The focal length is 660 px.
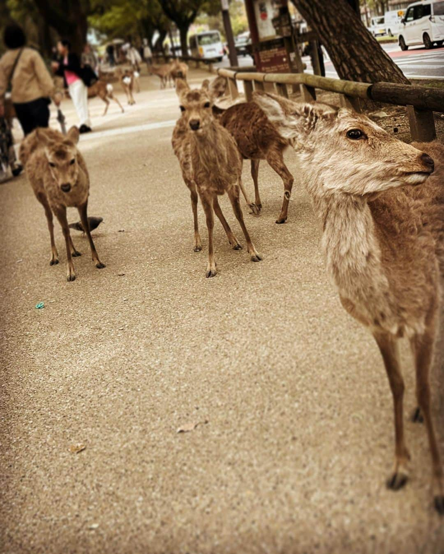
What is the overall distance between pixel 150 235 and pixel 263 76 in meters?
4.86

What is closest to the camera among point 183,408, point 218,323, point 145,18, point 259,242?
point 183,408

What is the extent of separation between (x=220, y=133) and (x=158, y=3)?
4477 cm

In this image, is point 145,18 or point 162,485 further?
point 145,18

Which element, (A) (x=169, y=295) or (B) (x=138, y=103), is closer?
(A) (x=169, y=295)

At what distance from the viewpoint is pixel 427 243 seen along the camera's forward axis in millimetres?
3305

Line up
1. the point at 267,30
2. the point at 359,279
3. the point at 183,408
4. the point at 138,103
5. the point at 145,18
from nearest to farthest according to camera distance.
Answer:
the point at 359,279
the point at 183,408
the point at 267,30
the point at 138,103
the point at 145,18

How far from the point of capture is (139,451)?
368cm

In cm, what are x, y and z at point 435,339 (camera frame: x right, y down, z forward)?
(91, 27, 281)

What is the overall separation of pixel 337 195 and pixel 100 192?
8.27 m

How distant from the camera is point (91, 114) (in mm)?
26016

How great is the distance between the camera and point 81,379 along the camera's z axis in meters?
4.75

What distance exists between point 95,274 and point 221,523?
4.40 metres

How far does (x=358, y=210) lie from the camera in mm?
3180

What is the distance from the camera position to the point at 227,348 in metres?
4.62

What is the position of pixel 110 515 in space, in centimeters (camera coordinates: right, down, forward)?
(-54, 117, 321)

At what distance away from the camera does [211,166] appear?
6152 mm

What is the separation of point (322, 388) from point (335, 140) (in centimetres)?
138

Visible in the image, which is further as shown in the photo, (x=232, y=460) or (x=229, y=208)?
(x=229, y=208)

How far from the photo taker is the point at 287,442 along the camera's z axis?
3330 mm

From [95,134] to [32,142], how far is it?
418 inches

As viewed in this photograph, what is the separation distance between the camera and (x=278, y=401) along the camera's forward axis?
3.77 meters

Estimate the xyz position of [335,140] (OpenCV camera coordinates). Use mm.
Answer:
(576, -691, 3322)
